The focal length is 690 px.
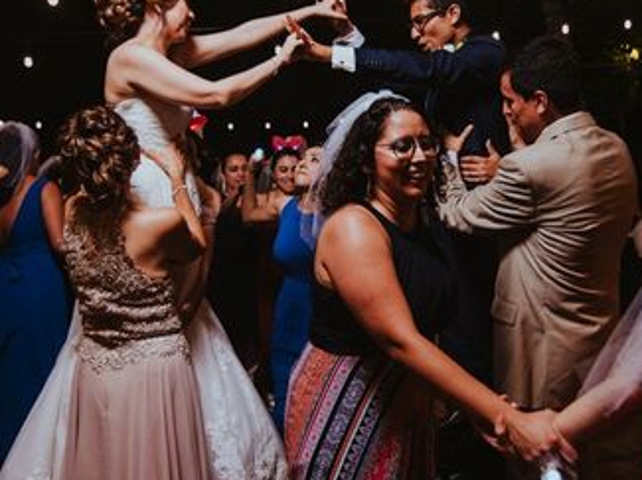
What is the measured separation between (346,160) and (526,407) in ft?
4.01

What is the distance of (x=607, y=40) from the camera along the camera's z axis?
1335 cm

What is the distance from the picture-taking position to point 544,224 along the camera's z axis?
258 cm

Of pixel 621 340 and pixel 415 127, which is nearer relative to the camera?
pixel 621 340

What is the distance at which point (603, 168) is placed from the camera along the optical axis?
2517 millimetres

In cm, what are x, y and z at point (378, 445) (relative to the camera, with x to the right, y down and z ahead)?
(18, 62, 214)

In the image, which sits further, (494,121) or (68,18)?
(68,18)

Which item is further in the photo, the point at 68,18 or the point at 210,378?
the point at 68,18

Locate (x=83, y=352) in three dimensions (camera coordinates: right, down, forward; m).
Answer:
(-0.81, 0.38, 2.43)

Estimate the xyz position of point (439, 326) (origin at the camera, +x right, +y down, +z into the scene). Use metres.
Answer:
(0.38, 0.28, 2.23)

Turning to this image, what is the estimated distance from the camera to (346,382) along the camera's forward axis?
7.11ft

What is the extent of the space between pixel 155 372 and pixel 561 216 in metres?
1.55

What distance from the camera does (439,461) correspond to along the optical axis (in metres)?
2.99

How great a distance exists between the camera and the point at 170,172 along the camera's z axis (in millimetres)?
2556

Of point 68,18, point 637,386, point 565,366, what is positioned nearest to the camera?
point 637,386

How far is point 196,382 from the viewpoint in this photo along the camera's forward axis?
260cm

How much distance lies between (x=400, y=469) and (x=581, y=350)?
0.93m

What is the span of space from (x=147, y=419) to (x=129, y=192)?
751 millimetres

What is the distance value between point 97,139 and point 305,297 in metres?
2.00

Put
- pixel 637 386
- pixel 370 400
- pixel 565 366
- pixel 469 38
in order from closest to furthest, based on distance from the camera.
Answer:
1. pixel 637 386
2. pixel 370 400
3. pixel 565 366
4. pixel 469 38

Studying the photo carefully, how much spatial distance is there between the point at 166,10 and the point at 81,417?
1.52 metres

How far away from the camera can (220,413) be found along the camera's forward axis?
8.75 feet

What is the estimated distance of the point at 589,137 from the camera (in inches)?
99.8
